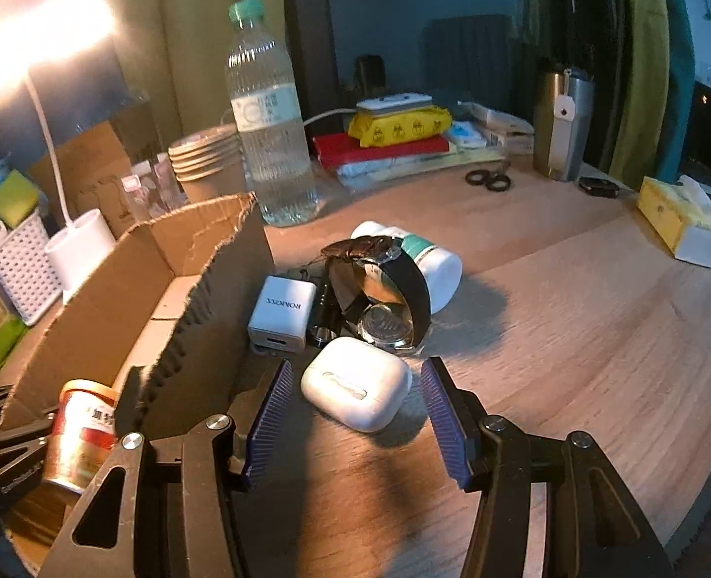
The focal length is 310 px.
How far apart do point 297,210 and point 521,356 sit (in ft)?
0.794

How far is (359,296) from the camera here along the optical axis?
0.199 m

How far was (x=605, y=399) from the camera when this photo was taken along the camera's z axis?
0.421 ft

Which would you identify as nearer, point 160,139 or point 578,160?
point 578,160

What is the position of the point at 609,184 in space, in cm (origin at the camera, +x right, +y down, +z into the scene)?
(35.0, -14.1, 29.5)

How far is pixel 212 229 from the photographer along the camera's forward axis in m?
0.225

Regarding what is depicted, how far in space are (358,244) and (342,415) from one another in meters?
0.087

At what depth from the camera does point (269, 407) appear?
0.287 feet

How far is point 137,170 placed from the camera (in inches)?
10.19

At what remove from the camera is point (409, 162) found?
15.21 inches

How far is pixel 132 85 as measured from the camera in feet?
0.888

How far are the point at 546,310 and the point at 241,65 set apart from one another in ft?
1.023

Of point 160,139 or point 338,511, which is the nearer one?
point 338,511

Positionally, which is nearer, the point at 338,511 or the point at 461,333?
the point at 338,511

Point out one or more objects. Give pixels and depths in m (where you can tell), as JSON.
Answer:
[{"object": "white charger", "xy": [281, 314], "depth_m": 0.179}, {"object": "water bottle", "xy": [271, 122]}, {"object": "tissue box", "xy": [683, 222]}, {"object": "white earbud case", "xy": [355, 383], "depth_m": 0.143}, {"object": "white tube", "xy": [435, 261], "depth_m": 0.176}, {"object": "wristwatch", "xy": [380, 296]}]

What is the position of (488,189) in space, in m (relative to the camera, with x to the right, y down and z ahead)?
(0.158, -0.117, 0.325)

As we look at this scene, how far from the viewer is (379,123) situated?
1.134ft

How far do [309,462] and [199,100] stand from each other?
17.88 inches
